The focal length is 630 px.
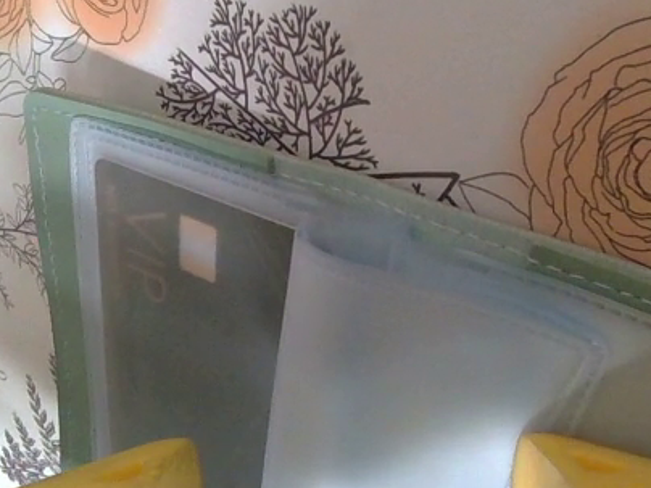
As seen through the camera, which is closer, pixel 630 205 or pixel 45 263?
pixel 630 205

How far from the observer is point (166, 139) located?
0.365 ft

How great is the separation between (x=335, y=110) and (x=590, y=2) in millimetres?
40

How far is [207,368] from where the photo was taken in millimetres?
121

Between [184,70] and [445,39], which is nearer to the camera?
[445,39]

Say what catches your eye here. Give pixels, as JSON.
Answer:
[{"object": "raised clear sleeve", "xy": [397, 387]}]

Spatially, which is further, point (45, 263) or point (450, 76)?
point (45, 263)

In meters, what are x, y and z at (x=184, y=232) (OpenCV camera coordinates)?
(-0.025, -0.002, 0.112)

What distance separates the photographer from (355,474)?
10.3cm

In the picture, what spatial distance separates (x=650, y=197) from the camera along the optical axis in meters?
0.076

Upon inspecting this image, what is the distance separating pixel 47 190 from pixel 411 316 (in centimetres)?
8.6

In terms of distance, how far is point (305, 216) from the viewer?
0.317ft

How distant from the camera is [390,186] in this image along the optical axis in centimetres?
9.6

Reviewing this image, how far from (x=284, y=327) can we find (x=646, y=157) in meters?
0.059

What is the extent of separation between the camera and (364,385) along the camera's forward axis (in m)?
0.096

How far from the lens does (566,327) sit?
0.269ft

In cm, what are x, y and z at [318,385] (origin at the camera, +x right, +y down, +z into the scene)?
(-0.1, 2.2, 9.9)

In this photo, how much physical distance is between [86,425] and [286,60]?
4.15 inches
